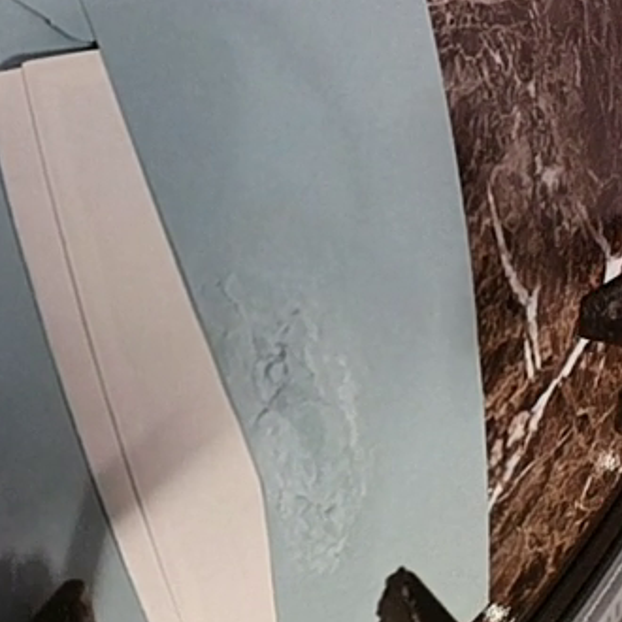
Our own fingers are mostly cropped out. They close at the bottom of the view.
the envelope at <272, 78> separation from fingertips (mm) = 100
